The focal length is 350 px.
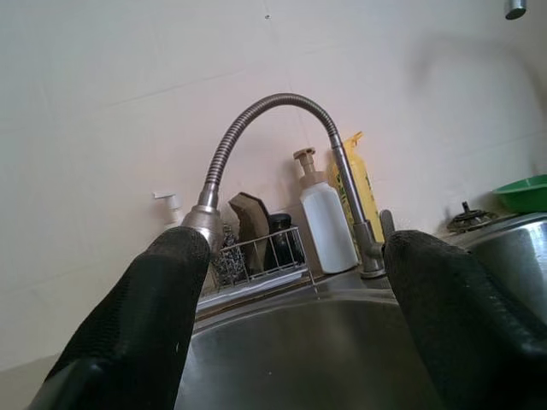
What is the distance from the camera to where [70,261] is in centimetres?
55.7

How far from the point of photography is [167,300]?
0.068 metres

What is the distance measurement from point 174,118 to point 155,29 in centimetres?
16.0

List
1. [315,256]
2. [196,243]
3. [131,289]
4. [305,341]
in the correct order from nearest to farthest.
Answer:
[131,289]
[196,243]
[305,341]
[315,256]

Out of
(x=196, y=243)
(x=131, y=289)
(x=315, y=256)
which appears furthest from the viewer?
(x=315, y=256)

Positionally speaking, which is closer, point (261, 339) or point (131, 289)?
point (131, 289)

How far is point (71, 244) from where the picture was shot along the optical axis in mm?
558

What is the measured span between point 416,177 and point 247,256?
0.320m

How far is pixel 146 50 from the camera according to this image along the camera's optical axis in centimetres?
58.7

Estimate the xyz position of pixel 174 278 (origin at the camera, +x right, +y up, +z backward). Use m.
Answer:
(-0.021, -0.016, -0.073)

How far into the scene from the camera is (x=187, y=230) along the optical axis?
0.096m

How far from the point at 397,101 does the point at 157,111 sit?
1.351ft

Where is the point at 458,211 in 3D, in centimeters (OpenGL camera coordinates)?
(31.6, -1.3, -60.1)

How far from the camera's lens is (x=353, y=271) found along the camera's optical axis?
0.507 metres

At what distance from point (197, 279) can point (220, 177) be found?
0.272 m

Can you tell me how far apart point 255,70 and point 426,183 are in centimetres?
35.2

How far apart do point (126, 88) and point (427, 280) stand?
0.615m

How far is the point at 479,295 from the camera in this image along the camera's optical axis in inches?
2.53

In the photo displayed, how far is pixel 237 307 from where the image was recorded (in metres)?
0.507

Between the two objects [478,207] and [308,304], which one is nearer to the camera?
[308,304]

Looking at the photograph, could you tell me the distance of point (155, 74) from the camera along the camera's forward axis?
0.585m

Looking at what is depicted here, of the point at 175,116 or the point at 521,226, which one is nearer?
the point at 521,226

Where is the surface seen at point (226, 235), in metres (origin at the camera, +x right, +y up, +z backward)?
(-0.075, -0.047, -0.521)
